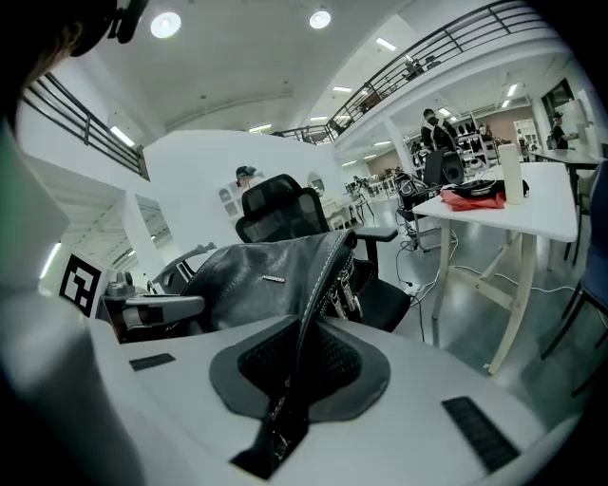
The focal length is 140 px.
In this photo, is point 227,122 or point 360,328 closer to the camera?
point 360,328

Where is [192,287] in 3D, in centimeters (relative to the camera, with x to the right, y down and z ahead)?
(-15.9, 6.2, 16.6)

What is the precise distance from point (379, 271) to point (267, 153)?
113.56 inches

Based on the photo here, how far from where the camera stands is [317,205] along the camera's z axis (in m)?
0.84

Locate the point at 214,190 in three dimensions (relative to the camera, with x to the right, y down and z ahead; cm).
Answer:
(-155.2, -90.0, 212.3)

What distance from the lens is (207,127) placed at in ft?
10.51

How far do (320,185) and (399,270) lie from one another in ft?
8.51

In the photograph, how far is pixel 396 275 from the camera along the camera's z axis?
4.002 ft

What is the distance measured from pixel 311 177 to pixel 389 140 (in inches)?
131.31

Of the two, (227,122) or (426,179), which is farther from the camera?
(227,122)

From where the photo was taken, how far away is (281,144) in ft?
9.04

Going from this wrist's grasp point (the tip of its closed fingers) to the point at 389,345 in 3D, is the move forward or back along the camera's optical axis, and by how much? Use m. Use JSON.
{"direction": "back", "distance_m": 0.051}

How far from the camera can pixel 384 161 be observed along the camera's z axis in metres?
4.40

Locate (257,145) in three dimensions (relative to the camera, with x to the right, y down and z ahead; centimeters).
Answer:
(-95.7, -196.8, 249.1)

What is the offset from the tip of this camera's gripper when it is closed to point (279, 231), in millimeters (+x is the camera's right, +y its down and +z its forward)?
(-137, -120, 687)

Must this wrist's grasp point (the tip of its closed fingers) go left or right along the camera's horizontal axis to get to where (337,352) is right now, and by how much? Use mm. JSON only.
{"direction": "right", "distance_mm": 25}

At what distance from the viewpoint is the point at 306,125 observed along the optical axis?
15.073 ft

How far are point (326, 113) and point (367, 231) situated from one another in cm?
606.1

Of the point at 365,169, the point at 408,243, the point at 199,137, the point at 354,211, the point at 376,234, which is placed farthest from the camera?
the point at 365,169

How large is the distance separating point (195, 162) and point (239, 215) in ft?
4.19

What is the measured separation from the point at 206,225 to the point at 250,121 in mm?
4063

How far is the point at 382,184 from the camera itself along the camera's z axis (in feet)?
14.87

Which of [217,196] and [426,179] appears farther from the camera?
[217,196]

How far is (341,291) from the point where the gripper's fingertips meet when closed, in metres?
0.04

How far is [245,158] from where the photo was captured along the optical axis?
2.37 m

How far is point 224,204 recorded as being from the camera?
2.21 meters

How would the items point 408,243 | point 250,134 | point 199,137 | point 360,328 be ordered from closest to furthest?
point 360,328, point 408,243, point 199,137, point 250,134
